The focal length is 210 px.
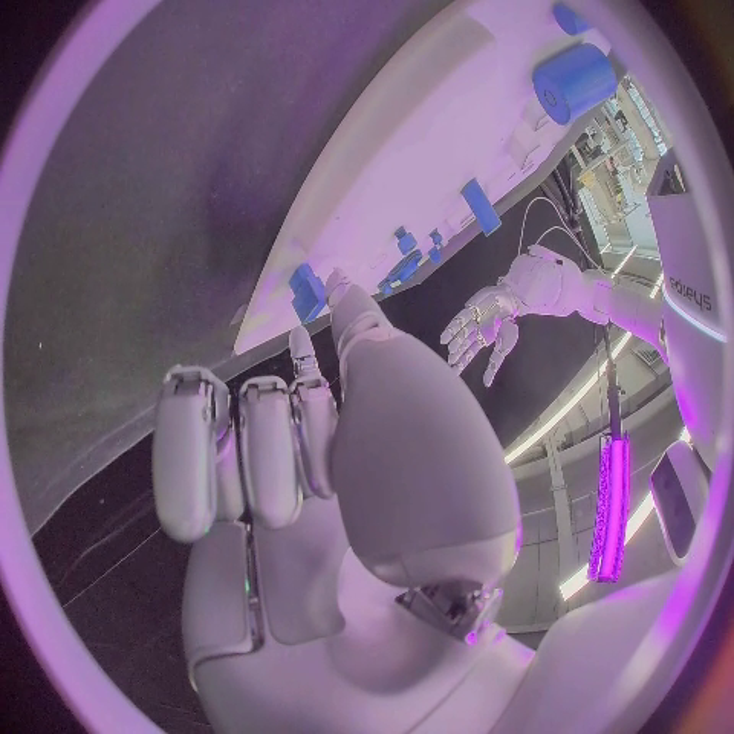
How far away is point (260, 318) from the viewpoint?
14.8 centimetres

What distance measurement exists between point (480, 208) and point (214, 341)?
217 mm

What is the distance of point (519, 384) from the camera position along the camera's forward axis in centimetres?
106.4

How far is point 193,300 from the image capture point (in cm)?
8.1

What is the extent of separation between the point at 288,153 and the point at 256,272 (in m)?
0.061

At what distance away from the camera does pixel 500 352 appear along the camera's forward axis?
0.329 m

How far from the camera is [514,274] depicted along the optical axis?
32.3 cm

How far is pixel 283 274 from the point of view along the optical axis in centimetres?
11.4

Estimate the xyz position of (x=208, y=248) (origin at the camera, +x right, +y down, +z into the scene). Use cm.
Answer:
(-6.1, -3.8, 6.5)

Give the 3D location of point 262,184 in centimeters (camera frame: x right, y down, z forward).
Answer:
(-3.5, -5.3, 5.9)

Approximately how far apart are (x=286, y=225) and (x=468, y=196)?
13.7 centimetres

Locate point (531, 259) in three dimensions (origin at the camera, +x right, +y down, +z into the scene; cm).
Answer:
(33.1, -16.6, 29.7)

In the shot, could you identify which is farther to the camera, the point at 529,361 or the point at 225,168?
the point at 529,361

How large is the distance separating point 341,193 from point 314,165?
1.5 centimetres

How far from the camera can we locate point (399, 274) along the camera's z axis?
0.276 m

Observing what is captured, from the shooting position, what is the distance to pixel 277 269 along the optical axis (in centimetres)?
10.5

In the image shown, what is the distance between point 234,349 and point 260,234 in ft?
0.385

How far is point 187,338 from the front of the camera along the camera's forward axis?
10.1 centimetres

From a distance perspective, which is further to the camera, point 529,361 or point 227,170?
point 529,361

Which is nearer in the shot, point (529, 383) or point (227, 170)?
point (227, 170)

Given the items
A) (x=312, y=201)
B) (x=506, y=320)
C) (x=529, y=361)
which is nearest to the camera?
(x=312, y=201)

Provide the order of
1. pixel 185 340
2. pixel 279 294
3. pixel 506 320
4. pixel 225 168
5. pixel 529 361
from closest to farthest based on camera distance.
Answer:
pixel 225 168 → pixel 185 340 → pixel 279 294 → pixel 506 320 → pixel 529 361
